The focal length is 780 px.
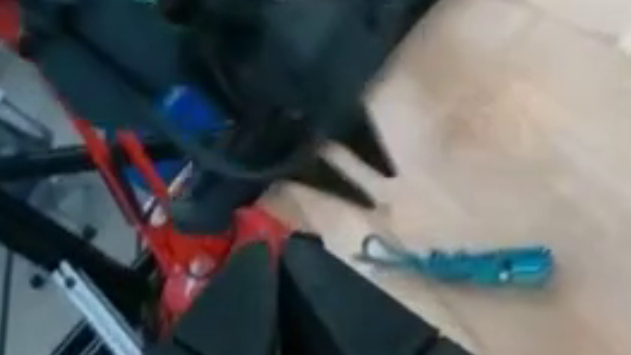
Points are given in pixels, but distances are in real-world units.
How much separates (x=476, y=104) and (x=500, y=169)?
7.4 centimetres

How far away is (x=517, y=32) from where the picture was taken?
0.604 meters

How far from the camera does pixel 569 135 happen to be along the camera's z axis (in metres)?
0.510

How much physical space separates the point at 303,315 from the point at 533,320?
1.280 feet

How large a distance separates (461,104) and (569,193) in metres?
0.140

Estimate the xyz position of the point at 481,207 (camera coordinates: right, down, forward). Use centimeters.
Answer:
(10.5, 1.9, 52.8)

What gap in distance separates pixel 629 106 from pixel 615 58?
0.148ft

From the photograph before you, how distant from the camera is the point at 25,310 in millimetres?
3374

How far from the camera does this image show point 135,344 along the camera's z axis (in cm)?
67.5

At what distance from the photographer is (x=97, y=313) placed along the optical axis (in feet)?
2.271

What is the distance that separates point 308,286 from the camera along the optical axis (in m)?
0.088

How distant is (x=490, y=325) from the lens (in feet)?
1.544

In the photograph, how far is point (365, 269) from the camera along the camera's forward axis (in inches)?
22.67

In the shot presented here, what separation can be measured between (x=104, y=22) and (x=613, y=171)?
12.14 inches

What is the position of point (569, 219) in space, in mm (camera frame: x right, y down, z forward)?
(143, 23, 474)

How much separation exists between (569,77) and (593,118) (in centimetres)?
4.6

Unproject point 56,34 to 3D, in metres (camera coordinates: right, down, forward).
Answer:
(-0.107, -0.059, 0.305)

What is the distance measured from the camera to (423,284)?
52.5 centimetres
